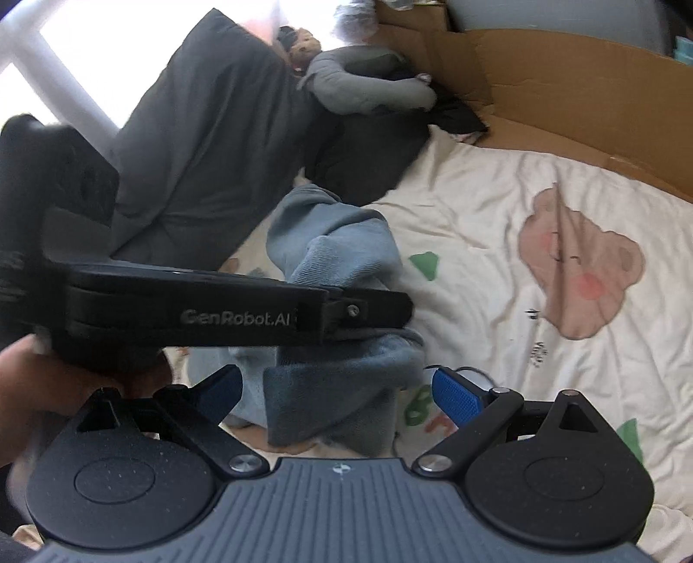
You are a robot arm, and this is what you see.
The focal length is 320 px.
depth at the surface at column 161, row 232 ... 60.6 centimeters.
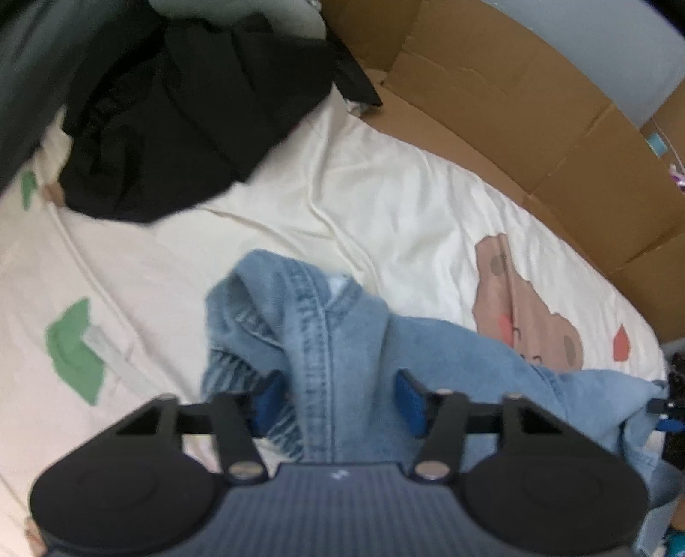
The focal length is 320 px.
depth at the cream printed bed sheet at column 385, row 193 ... 29.2 centimeters.
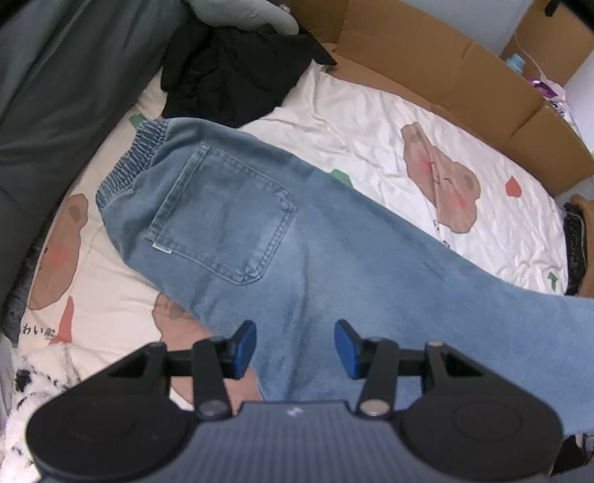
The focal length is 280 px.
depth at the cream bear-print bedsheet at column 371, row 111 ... 44.5 centimeters.
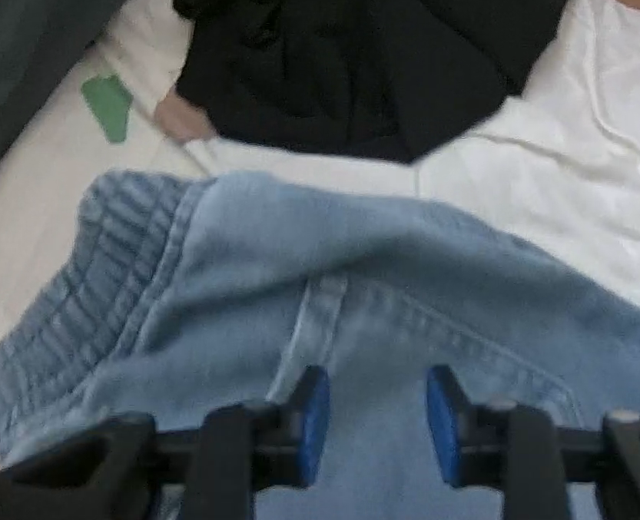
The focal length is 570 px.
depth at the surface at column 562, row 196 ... 30.5 centimeters.
